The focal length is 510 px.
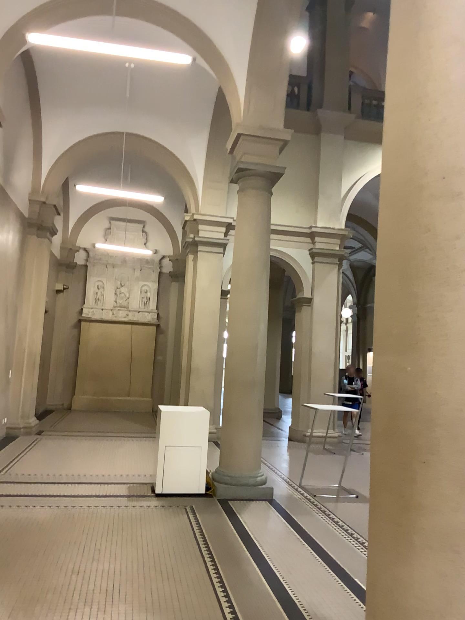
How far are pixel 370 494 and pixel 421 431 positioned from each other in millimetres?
407

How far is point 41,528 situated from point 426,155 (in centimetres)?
421

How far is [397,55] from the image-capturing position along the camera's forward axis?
2.70 m

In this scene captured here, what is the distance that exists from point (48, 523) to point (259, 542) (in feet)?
6.16

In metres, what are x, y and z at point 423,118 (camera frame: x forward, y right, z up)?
(2.56, 0.96, 0.92)

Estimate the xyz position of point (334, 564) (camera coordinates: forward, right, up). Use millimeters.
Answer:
(4137, 825, -2098)

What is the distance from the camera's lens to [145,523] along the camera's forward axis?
15.7 ft

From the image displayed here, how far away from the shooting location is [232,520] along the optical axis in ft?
16.3

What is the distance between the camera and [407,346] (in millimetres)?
2467

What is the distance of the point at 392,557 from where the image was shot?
2355mm

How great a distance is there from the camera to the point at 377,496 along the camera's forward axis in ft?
8.02

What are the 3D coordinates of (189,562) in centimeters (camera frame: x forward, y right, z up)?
(408, -34, -205)

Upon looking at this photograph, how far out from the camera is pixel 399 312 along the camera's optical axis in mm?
2521

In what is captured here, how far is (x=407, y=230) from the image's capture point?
254cm

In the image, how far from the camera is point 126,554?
13.5 ft
